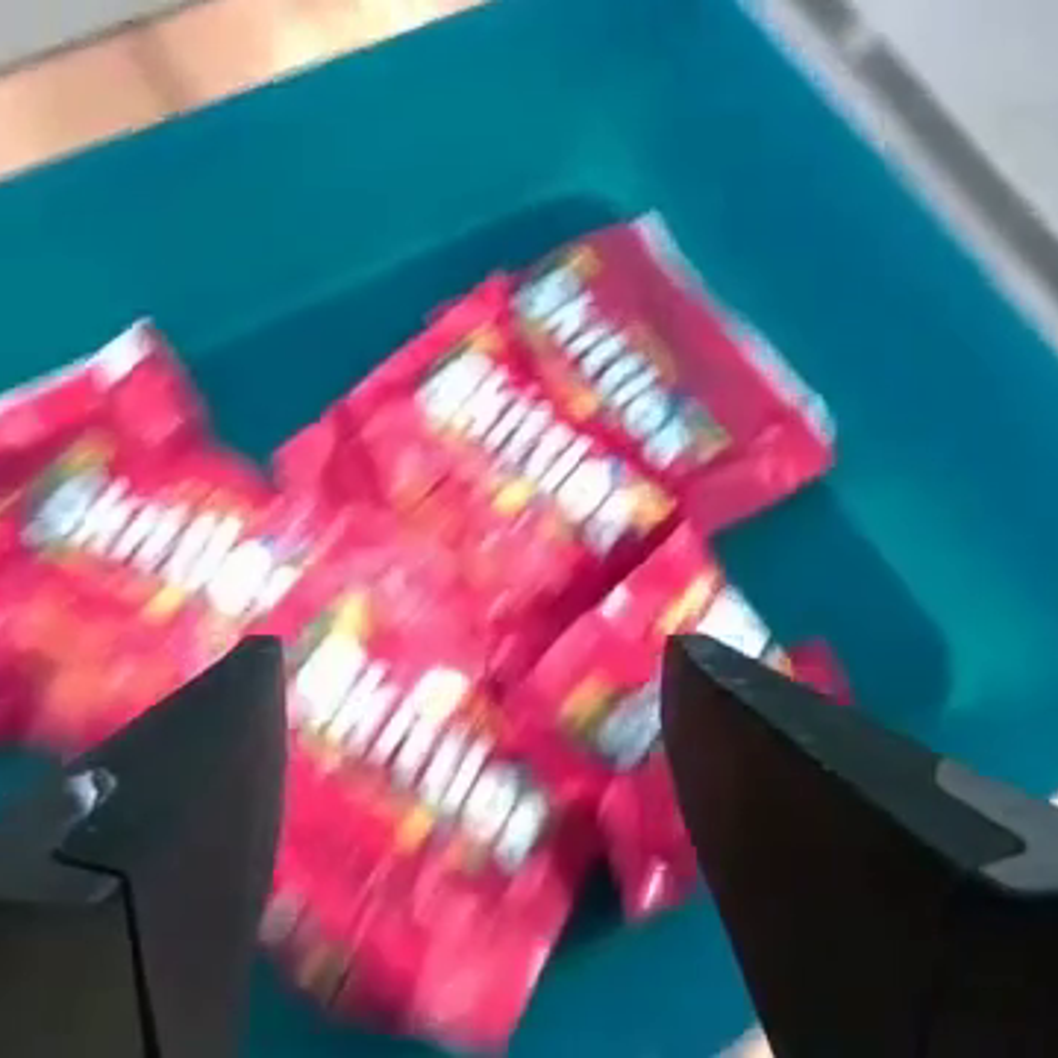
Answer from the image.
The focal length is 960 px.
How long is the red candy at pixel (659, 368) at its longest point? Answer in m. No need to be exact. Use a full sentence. The overall length of the red candy at pixel (659, 368) works out to 0.08 m.
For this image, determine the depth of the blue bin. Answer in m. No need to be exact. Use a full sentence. Relative to the camera, the blue bin sits at a depth of 0.21 m.
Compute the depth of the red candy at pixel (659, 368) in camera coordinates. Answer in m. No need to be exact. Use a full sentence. The red candy at pixel (659, 368) appears at a camera distance of 0.24 m.
